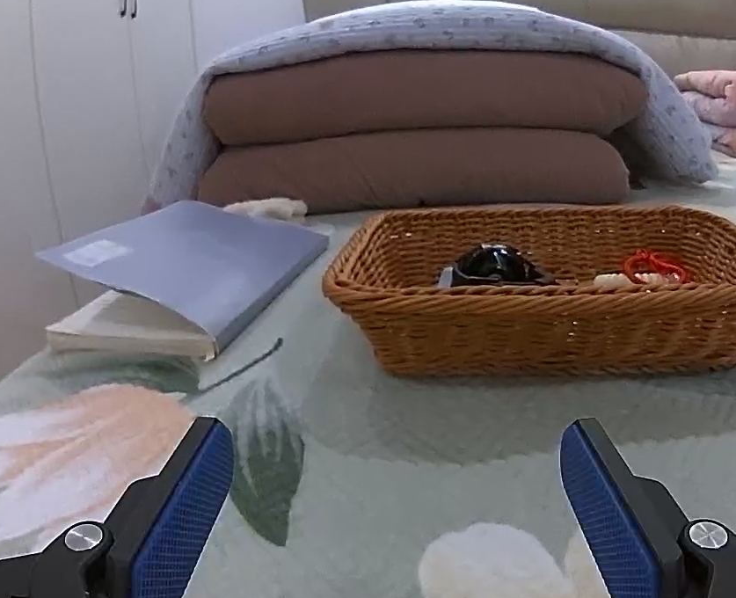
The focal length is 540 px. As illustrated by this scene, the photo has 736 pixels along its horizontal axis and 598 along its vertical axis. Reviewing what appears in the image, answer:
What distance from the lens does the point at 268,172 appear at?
72.9 cm

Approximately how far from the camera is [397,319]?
284 mm

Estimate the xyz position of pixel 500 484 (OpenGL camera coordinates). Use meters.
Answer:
(0.058, -0.083, -0.227)

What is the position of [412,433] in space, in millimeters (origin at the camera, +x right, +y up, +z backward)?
(22, -69, -271)

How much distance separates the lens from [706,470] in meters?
0.207

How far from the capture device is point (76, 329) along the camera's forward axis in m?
0.413

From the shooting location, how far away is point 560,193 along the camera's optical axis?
2.303 feet

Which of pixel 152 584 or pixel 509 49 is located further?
pixel 509 49

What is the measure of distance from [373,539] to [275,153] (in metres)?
0.620

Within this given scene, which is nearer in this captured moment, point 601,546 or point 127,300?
point 601,546

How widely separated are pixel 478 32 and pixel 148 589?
74.3cm

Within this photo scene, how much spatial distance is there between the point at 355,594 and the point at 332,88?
642 millimetres

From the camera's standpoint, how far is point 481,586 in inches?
6.95

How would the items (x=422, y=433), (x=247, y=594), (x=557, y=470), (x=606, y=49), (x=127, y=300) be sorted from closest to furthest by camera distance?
(x=247, y=594), (x=557, y=470), (x=422, y=433), (x=127, y=300), (x=606, y=49)

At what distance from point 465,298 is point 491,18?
0.562 metres

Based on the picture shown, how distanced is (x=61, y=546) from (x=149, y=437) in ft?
0.751

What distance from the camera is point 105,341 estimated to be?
1.290 ft

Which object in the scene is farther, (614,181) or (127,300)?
(614,181)

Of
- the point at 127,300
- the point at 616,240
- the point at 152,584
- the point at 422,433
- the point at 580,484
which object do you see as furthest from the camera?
the point at 127,300

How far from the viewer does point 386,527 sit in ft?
0.694

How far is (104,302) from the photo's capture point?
0.470 m

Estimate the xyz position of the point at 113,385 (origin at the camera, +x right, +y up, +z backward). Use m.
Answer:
(-0.175, -0.060, -0.342)

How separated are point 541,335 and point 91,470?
25.5cm
